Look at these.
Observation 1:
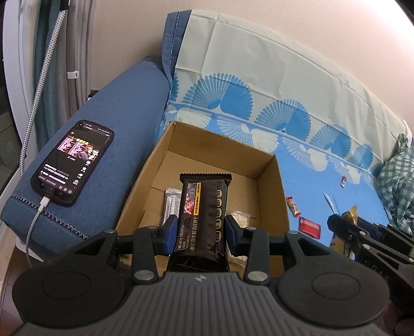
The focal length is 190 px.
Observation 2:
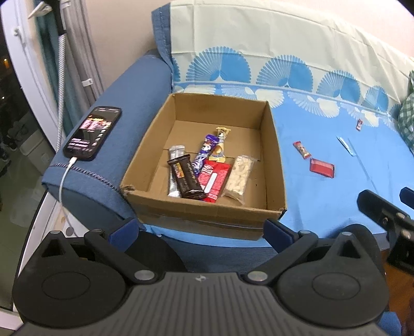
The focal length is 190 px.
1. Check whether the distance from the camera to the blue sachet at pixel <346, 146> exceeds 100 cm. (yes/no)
no
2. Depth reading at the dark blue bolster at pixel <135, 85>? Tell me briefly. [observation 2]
Somewhere near 51.8 cm.
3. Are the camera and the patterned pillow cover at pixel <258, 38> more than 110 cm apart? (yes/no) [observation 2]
no
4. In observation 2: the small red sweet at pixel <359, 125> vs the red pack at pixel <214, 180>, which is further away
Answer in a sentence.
The farther one is the small red sweet.
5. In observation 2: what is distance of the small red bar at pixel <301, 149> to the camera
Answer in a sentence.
It's about 54.3 cm away.
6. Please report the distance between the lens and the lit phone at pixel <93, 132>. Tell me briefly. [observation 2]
34.5 cm, roughly.
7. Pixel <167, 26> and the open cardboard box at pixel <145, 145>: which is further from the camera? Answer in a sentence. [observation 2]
Pixel <167, 26>, it's more distant.
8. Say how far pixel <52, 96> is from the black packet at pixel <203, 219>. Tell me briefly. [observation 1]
About 82.5 cm apart.
